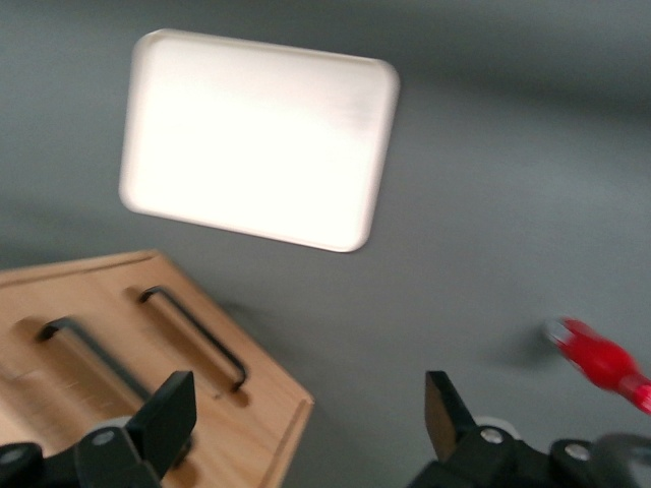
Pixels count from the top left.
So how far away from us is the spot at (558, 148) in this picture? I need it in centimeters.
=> 52.0
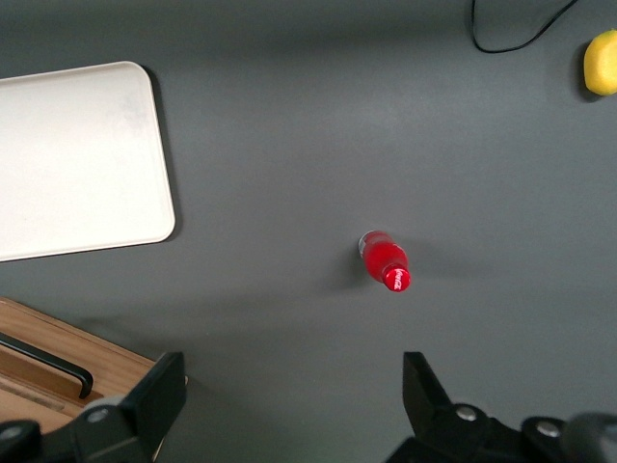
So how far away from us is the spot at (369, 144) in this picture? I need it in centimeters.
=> 55.9
